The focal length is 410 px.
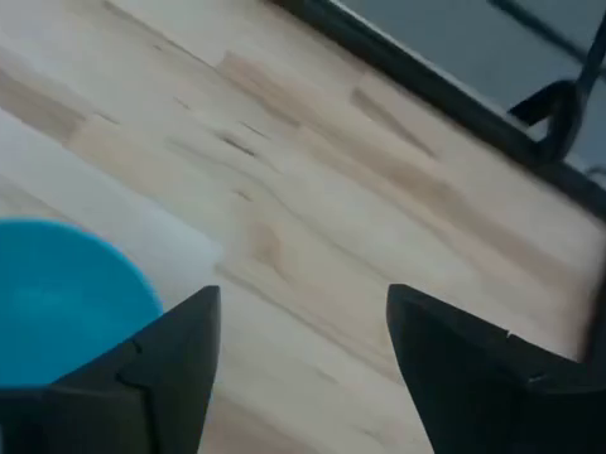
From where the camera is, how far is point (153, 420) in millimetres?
59

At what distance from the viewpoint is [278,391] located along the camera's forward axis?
1.008 feet

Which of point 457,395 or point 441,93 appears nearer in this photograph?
point 457,395

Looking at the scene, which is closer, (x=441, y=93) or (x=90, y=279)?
(x=90, y=279)

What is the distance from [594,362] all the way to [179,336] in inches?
16.72

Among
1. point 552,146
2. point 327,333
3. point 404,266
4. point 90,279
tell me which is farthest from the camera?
point 552,146

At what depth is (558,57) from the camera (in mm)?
1740

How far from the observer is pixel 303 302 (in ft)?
1.082

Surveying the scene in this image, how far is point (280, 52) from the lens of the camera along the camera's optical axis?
380mm

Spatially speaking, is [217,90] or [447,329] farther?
[217,90]

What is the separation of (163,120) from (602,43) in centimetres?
214.0

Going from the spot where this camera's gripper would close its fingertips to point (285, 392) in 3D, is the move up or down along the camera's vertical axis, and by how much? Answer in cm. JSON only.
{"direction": "down", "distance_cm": 10.6}

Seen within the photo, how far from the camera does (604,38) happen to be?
1.843m

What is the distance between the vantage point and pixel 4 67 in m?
0.304

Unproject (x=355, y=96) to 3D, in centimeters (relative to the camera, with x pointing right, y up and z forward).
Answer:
(4.8, 12.2, 39.1)

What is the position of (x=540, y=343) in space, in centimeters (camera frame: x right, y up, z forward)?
(21.1, -10.4, 38.5)

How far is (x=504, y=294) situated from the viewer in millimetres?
386

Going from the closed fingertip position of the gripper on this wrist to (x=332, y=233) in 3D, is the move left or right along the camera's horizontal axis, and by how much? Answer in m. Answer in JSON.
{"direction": "right", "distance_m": 0.024}

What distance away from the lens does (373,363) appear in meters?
0.334

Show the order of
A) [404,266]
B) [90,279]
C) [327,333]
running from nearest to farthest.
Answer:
[90,279] → [327,333] → [404,266]

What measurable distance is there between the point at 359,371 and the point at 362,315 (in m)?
0.044

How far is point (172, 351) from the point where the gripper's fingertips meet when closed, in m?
0.048

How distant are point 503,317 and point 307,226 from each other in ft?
0.638

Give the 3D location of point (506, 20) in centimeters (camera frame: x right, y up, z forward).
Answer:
(80.8, 82.4, 171.0)

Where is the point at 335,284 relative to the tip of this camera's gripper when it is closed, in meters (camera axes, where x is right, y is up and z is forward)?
(0.025, -0.028, 0.232)

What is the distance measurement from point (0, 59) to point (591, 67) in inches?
82.83

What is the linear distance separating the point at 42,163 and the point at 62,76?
0.077 metres
